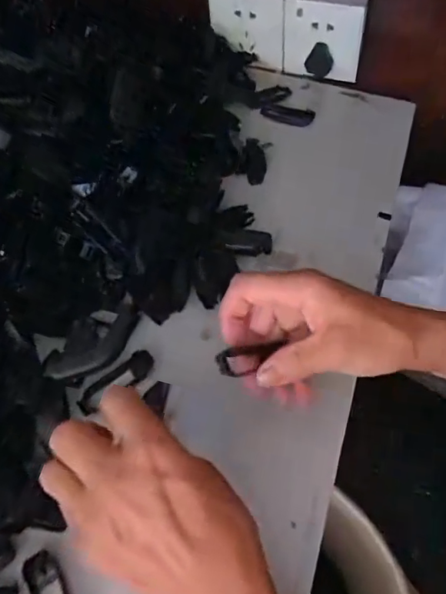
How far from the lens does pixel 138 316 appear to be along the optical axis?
0.398 m

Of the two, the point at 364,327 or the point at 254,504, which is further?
the point at 254,504

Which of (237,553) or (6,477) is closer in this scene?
(237,553)

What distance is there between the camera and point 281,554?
32.1 centimetres

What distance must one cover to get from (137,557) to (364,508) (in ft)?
1.075

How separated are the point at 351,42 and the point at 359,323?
1.220ft

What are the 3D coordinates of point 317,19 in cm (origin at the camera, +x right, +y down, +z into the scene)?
(9.9, -29.1, 49.7)

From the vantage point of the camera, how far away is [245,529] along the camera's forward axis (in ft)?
0.854

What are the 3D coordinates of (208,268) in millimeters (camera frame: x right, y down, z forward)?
(-11, -25, 409)

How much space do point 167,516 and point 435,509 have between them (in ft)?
1.164

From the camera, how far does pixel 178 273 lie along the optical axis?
1.320 ft

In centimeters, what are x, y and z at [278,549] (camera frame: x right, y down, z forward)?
(3.5, 15.0, 32.2)

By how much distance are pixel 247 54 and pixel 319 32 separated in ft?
0.284

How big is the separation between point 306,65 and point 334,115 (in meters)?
0.077

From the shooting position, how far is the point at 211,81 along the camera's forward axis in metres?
0.502

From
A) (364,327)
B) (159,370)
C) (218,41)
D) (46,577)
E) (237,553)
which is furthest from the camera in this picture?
(218,41)

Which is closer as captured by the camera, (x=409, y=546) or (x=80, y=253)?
(x=80, y=253)

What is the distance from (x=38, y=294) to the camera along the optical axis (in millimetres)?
382

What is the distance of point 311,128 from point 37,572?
1.397ft

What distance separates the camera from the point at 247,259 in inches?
16.57

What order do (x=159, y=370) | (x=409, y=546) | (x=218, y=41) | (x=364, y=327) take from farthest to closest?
(x=218, y=41), (x=409, y=546), (x=159, y=370), (x=364, y=327)

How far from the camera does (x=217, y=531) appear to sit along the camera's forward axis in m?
0.254

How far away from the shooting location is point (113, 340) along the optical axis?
39.2 cm
